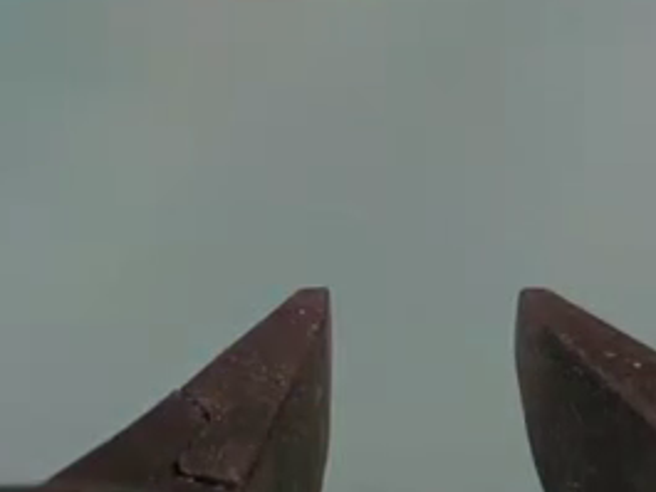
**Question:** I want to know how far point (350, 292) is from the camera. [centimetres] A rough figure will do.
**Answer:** 18cm

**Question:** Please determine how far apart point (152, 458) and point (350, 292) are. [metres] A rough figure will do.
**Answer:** 0.12m

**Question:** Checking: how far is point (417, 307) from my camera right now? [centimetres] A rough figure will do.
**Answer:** 18cm

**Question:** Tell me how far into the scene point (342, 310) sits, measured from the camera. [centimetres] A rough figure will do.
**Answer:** 18cm

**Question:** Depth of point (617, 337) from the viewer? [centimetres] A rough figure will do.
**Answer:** 9cm

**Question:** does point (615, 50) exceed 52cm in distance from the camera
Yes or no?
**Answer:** no

